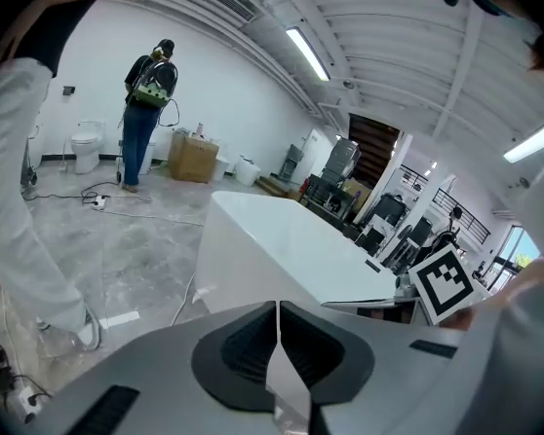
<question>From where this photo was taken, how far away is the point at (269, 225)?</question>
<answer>0.95 meters</answer>
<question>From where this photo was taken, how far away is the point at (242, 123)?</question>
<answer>2.89 meters</answer>
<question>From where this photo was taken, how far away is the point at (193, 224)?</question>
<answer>1.25 meters</answer>
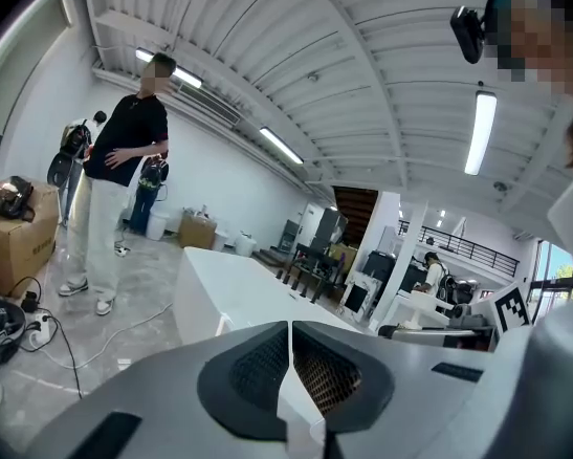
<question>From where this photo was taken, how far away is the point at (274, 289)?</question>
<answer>1.24 meters</answer>
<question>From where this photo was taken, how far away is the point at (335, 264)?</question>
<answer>3.00 meters</answer>
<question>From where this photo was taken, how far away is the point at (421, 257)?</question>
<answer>6.30 meters</answer>
